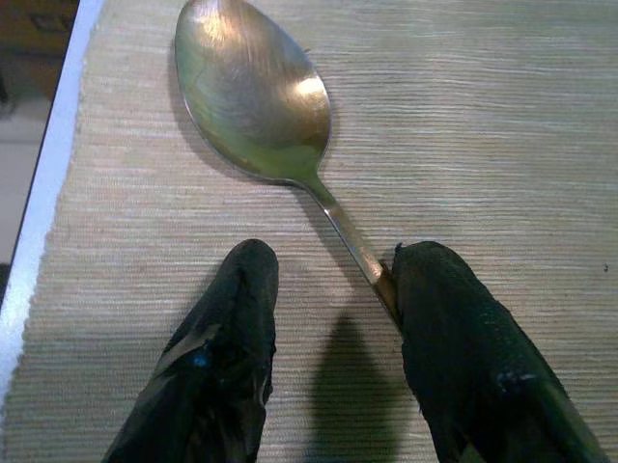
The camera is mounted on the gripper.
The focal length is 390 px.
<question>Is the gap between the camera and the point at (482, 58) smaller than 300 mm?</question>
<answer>yes</answer>
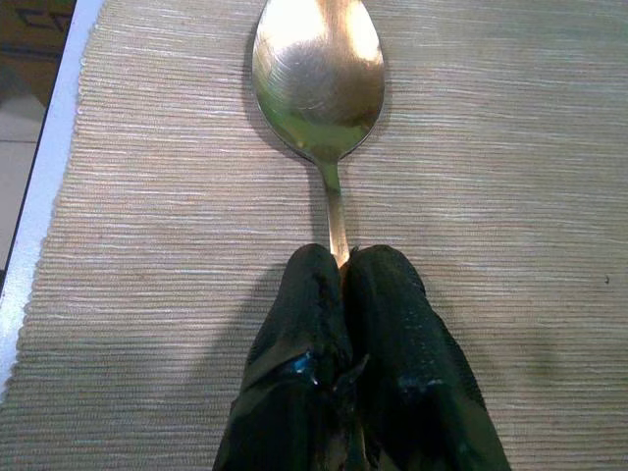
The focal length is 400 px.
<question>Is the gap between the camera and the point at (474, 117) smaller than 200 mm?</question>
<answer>yes</answer>
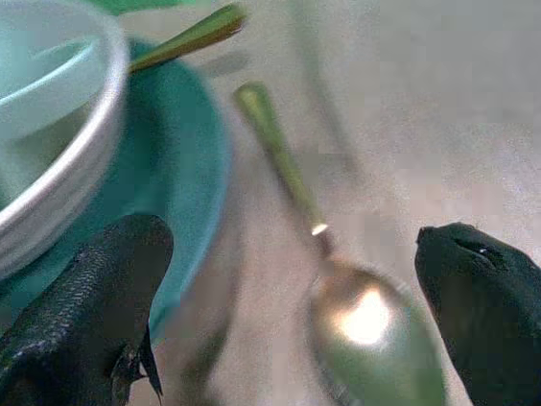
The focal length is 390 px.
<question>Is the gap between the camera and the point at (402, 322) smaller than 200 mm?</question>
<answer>yes</answer>
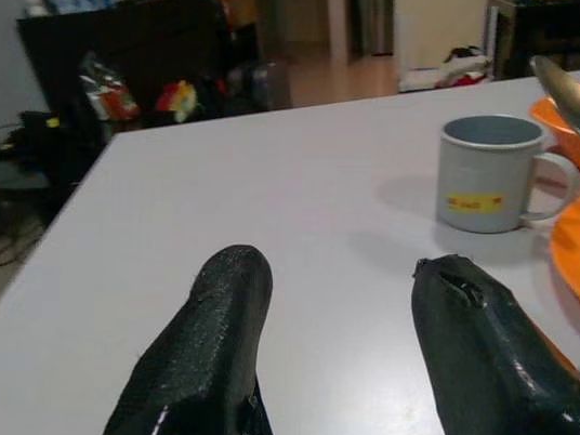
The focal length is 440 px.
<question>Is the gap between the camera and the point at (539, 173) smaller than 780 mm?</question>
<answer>yes</answer>
